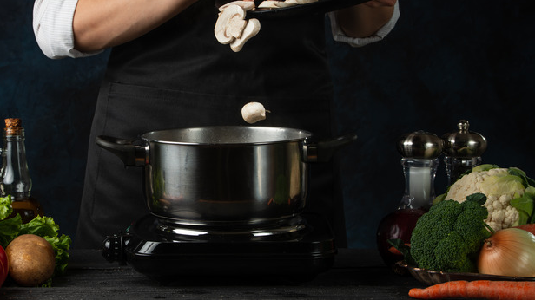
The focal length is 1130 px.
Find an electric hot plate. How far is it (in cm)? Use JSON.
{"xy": [225, 250], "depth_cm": 133.8}
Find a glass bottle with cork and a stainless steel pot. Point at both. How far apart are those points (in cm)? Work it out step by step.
Glass bottle with cork: at (15, 172), depth ≈ 159.1 cm
Stainless steel pot: at (225, 171), depth ≈ 134.3 cm
Difference across the image ≈ 29.2 cm
Depth difference = 159.1 - 134.3 = 24.8 cm
Total distance = √(difference across the image² + depth difference²) = √(29.2² + 24.8²) = 38.3 cm
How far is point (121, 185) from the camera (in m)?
1.80
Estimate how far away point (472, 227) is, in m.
1.31
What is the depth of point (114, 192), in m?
1.80
